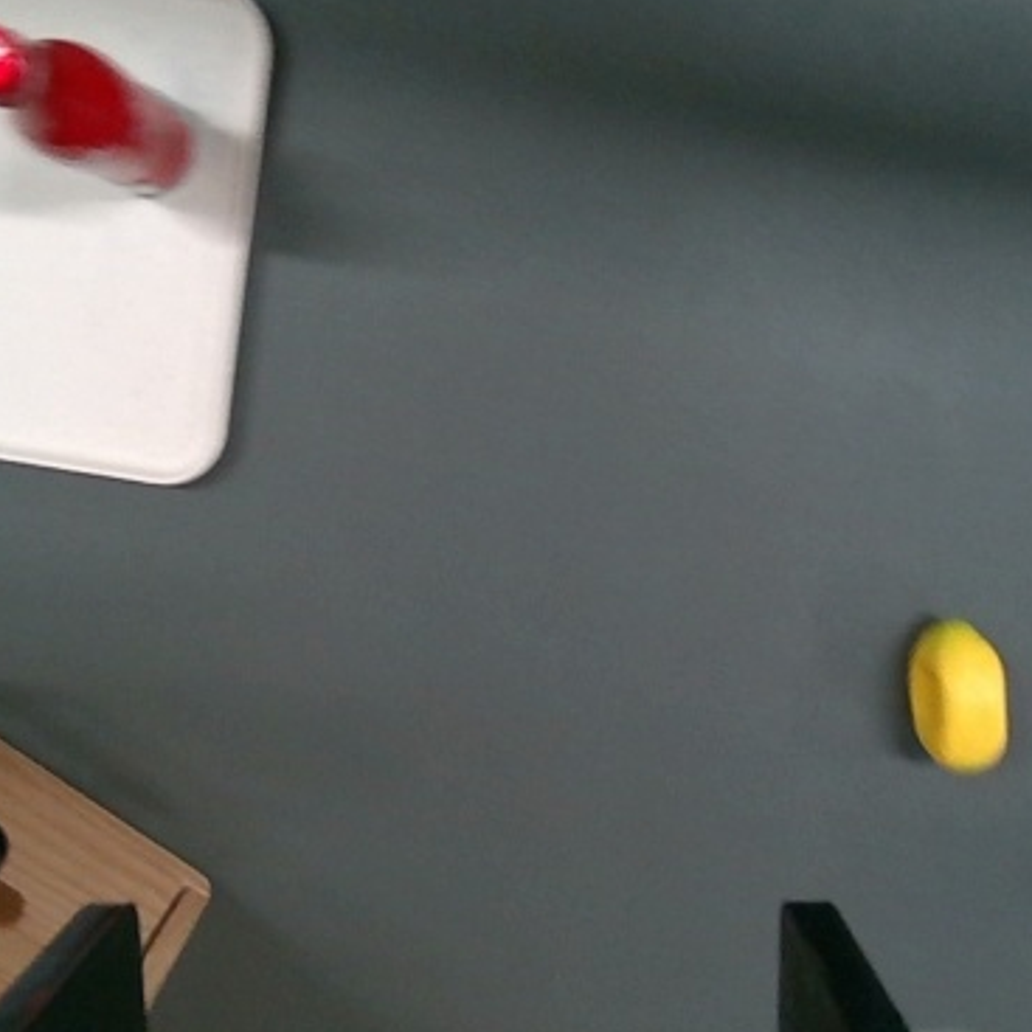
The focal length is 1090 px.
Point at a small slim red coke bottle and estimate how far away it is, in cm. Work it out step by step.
Location: (68, 99)
Edge pixels: (37, 144), (97, 55)
Apparent size = sqrt((97 - 37)^2 + (144 - 55)^2) = 107 px
True size ≈ 4.6 cm
Depth = focal length * true size / apparent size = 1090 * 4.6 / 107 = 46.9 cm
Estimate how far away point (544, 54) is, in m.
0.572
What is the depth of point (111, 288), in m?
0.588
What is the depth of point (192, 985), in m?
0.667
